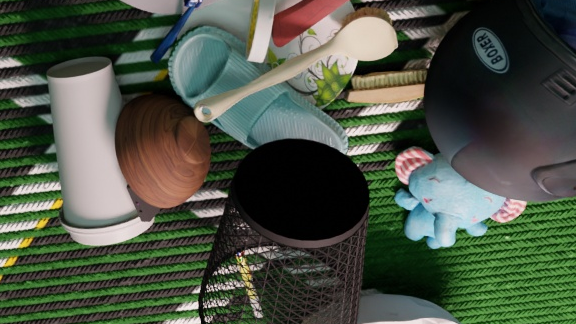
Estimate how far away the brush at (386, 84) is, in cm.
118.7
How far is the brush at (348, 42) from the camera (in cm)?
108.6
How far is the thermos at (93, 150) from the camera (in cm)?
117.8
